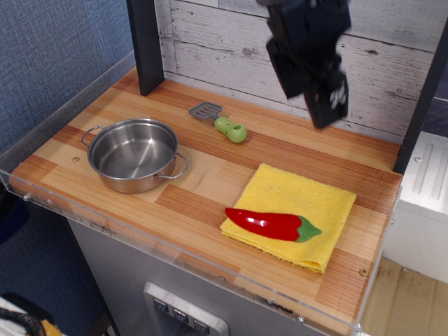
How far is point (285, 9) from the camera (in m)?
0.274
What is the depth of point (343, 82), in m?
0.294
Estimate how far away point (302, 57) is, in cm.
29.0
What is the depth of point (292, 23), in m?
0.282
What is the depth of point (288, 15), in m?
0.277
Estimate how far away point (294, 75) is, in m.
0.357
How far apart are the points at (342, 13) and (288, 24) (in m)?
0.040
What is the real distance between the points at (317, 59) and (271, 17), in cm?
4.6
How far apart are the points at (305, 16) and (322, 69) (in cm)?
3.9
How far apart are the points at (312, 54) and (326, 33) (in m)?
0.021
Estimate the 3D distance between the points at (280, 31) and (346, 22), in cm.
4.6
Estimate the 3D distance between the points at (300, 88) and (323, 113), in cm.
5.7
